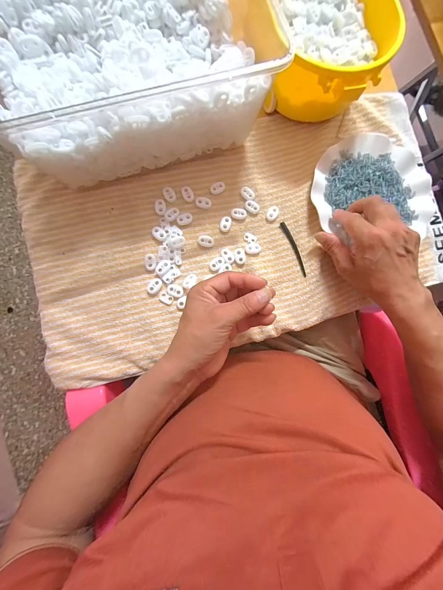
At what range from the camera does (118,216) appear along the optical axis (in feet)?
1.153

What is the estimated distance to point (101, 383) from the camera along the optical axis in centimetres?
32.4

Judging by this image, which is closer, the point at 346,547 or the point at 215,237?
the point at 346,547

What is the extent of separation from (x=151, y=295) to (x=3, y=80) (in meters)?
0.268

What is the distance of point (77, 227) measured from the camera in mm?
349

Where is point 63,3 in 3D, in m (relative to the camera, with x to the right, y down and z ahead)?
(-0.176, -0.327, 0.283)

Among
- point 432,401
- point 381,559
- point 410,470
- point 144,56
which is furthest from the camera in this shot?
point 410,470

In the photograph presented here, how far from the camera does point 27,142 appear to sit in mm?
250

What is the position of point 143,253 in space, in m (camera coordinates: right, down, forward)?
(-0.107, -0.057, 0.348)

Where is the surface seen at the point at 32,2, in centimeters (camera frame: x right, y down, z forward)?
(-20.6, -32.2, 27.9)

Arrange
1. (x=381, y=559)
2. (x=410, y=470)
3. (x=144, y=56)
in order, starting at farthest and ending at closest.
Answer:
(x=410, y=470) > (x=144, y=56) > (x=381, y=559)

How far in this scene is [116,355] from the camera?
1.081 feet

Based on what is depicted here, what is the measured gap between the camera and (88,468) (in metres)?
0.260

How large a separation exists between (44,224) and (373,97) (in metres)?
0.541

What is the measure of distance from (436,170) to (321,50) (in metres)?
0.876

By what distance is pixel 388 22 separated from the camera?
306mm

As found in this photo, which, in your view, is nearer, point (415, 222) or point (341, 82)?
point (341, 82)

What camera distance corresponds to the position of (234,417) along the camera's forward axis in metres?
0.258

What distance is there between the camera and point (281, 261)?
0.358m

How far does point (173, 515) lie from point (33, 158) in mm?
358

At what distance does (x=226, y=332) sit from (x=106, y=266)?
19.8 centimetres

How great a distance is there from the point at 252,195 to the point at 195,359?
0.247 meters

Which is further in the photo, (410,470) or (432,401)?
(410,470)
